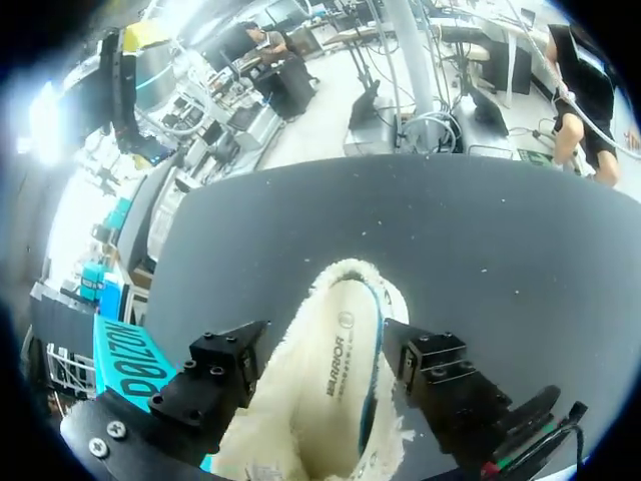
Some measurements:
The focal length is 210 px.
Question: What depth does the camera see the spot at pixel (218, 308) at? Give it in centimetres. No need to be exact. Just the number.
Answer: 26

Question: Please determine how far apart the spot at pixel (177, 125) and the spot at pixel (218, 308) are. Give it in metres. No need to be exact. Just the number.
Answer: 3.67

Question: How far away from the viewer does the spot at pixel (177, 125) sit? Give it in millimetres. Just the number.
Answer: 2344

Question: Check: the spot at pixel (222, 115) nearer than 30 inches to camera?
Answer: no

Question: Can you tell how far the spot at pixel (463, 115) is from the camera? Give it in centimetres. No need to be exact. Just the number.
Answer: 69

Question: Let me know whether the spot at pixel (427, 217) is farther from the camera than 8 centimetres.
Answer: yes

